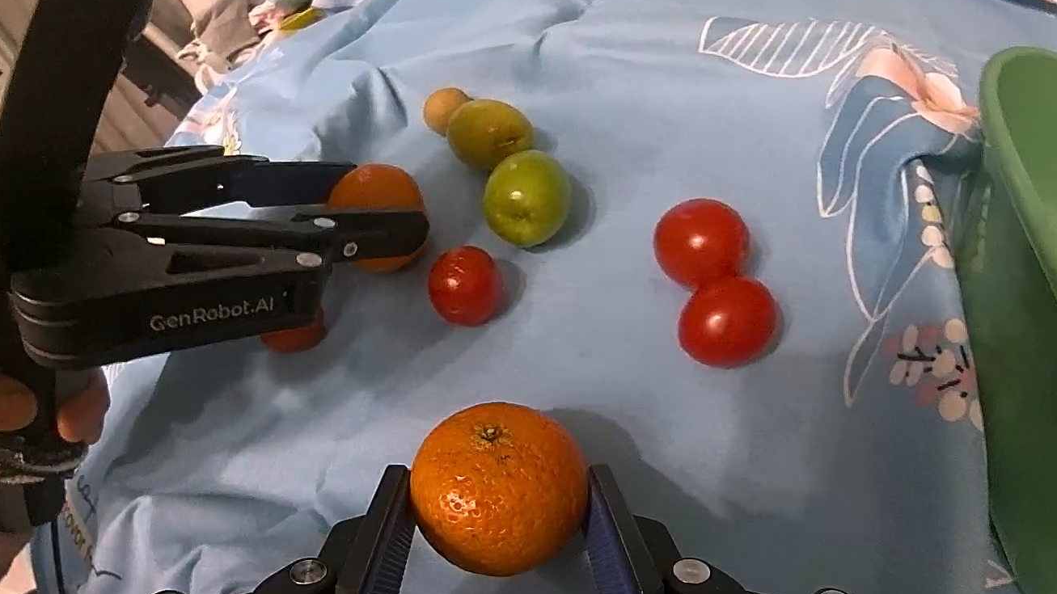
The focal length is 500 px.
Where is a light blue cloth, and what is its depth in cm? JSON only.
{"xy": [687, 38], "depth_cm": 19.0}
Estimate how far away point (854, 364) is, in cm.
12.2
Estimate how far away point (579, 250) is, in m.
0.18
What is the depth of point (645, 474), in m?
0.13
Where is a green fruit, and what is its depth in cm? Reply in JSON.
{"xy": [526, 195], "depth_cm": 16.9}
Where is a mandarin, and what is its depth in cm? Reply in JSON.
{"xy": [499, 475], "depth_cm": 9.7}
